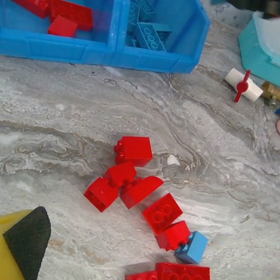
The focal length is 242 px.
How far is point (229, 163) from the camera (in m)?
0.420
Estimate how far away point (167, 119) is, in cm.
40.5
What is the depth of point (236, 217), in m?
0.372
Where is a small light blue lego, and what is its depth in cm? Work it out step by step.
Position in the image: (192, 247)
Edge pixels: (184, 261), (204, 236)
Apparent span = √((204 - 184)² + (261 - 236)²) = 32 px
Physical span ≈ 4.0 cm
Depth = focal length · physical span / apparent span = 242 · 4.0 / 32 = 30.2 cm
